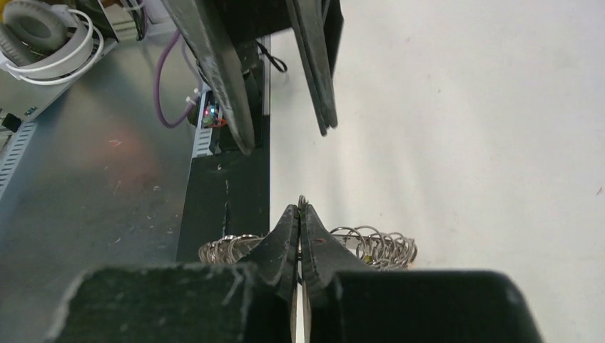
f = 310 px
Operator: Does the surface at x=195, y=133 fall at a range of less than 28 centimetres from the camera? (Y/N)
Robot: N.
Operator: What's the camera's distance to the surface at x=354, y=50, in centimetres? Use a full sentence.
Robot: The distance between the lens and the surface at x=354, y=50 is 55.4 centimetres.
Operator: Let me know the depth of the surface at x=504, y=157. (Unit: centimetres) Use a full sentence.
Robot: The depth of the surface at x=504, y=157 is 40.6 centimetres.
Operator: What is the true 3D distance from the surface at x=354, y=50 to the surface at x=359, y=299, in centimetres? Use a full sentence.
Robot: Between the surface at x=354, y=50 and the surface at x=359, y=299, the distance is 58.0 centimetres.
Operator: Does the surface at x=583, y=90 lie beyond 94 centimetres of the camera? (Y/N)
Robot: N.
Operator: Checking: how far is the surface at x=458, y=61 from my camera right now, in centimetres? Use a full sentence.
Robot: Looking through the camera, the surface at x=458, y=61 is about 50.3 centimetres away.
